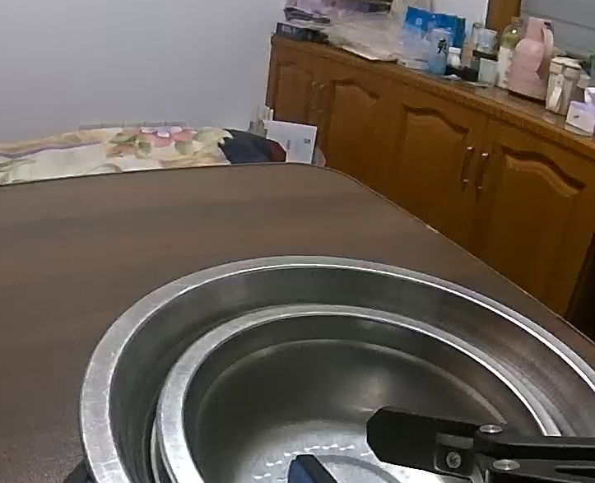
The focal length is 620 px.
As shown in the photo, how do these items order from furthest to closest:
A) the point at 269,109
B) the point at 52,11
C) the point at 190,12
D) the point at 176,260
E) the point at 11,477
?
the point at 269,109 → the point at 190,12 → the point at 52,11 → the point at 176,260 → the point at 11,477

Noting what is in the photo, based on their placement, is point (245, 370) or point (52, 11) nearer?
point (245, 370)

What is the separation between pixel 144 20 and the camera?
2.042 m

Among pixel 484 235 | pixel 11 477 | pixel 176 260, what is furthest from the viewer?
pixel 484 235

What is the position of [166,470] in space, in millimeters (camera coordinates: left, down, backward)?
(31, 55, -139)

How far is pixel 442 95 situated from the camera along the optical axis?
5.166ft

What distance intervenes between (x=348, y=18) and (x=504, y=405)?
78.17 inches

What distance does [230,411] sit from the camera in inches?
7.36

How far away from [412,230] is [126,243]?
20.9 centimetres

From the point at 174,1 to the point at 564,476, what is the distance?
7.233ft

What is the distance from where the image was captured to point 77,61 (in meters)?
1.977

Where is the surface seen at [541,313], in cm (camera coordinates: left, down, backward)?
(-15.4, 4.1, -36.0)

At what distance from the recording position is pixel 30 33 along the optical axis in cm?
185.1

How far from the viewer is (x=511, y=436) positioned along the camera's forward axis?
0.502 feet

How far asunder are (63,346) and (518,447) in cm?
19.0

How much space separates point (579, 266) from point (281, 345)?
3.989 feet

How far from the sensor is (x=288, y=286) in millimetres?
216

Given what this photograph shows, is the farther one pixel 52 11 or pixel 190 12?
pixel 190 12

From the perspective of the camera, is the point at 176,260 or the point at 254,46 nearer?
the point at 176,260

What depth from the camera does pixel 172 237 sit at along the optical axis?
371 millimetres

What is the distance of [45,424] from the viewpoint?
20.1cm

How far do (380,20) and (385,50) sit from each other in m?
0.250

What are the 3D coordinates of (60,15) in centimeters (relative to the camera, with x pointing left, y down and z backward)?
(77.4, -79.8, -188.2)
